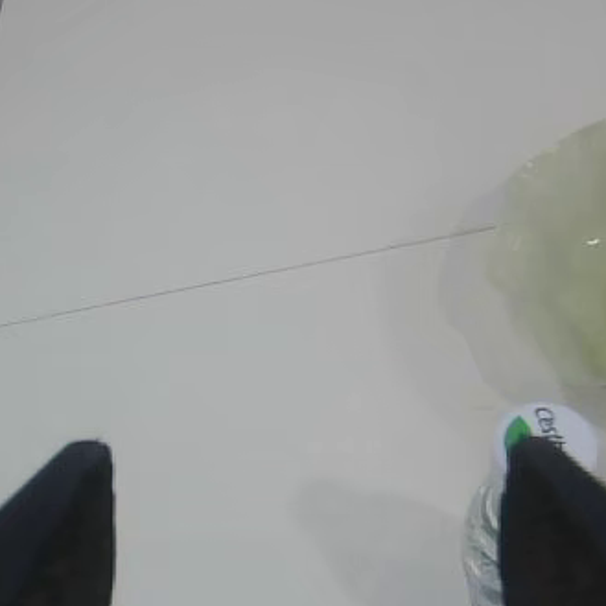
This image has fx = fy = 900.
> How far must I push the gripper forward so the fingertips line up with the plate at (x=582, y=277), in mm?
About 386 millimeters.
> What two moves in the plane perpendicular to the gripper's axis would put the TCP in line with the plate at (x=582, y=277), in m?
The gripper should go 0.165 meters right and 0.121 meters down.
